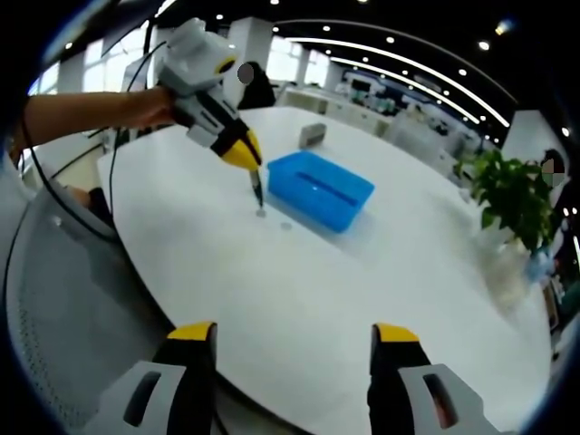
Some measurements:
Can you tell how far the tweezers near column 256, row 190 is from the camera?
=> 26.5cm.
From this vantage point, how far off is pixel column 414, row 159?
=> 79.5cm.
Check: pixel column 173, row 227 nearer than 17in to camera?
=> Yes.
